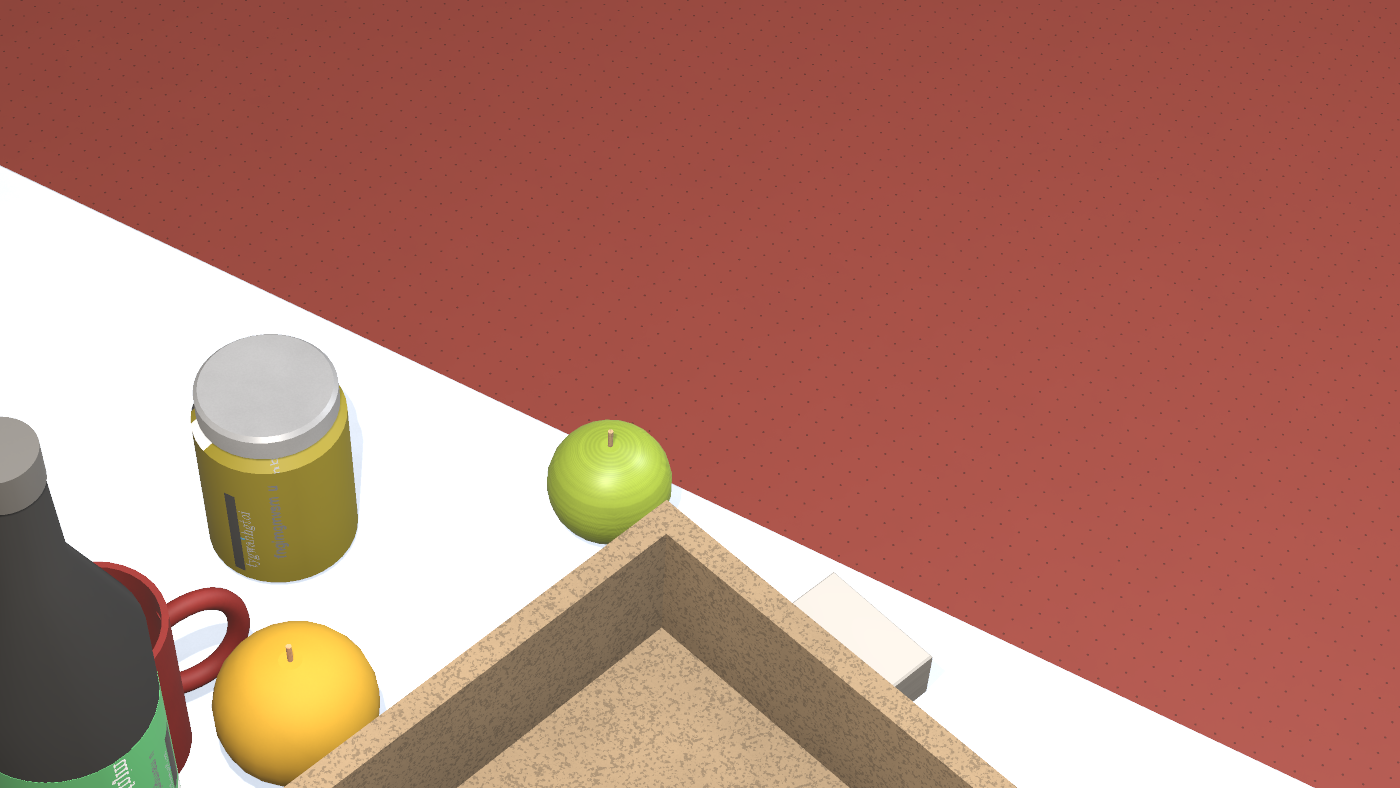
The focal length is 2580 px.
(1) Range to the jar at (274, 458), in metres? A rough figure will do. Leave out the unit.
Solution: 1.15
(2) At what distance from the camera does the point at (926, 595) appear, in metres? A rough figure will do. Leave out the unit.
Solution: 1.98
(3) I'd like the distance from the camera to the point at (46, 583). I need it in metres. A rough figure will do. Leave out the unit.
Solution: 0.92
